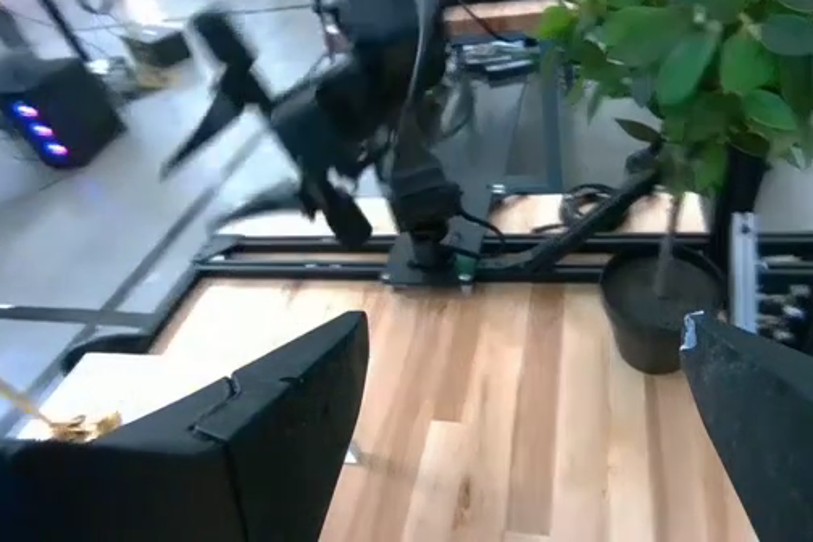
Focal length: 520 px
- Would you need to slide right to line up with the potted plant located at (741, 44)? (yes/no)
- Yes.
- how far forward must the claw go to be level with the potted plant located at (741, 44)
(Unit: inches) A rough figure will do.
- 8 inches.
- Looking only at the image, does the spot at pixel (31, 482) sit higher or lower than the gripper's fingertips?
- Lower.
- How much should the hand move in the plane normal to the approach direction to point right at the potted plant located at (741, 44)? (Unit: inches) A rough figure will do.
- Right 5 inches, up 3 inches.
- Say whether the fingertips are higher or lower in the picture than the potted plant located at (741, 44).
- Lower.
